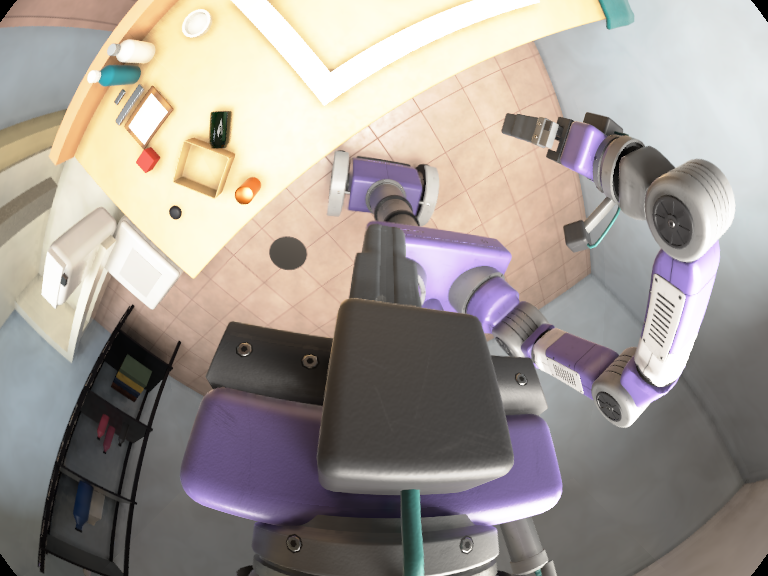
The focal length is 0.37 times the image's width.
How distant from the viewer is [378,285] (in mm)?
109

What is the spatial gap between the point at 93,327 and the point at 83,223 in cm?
184.8

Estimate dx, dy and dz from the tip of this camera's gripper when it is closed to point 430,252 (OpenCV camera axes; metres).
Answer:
(0.106, -0.057, 0.469)

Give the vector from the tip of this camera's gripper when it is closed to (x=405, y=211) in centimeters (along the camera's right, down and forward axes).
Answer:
(7.9, -25.2, 82.9)

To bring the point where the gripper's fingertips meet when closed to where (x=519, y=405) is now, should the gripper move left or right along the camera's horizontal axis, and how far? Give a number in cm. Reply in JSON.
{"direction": "right", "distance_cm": 3.9}

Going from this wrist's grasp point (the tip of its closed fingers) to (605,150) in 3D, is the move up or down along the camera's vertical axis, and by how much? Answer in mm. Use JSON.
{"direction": "up", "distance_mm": 101}

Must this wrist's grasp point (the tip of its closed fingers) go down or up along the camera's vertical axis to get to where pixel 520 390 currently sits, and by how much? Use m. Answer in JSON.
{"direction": "down", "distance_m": 0.053}

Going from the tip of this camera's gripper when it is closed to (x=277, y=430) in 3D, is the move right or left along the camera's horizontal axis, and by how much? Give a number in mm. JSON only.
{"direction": "left", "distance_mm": 21}

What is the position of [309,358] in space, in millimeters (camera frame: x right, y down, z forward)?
(-19, 18, 68)

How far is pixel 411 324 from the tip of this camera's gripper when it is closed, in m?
0.107

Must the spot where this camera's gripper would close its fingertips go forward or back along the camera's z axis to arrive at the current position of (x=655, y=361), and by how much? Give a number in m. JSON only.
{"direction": "forward", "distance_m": 0.037}

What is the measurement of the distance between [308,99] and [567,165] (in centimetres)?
60.7

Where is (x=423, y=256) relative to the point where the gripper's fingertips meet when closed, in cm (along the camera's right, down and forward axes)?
(9.1, -4.8, 47.3)

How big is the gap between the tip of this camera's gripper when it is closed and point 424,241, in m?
0.475

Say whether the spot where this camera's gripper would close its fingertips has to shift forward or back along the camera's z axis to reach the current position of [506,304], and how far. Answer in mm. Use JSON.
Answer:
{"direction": "forward", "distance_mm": 462}

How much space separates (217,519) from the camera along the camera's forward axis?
5.804 ft

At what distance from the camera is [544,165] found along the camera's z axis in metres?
1.659

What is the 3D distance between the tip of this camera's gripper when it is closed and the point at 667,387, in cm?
35.7

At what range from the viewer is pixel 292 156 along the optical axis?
643 millimetres

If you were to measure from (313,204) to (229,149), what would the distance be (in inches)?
40.92
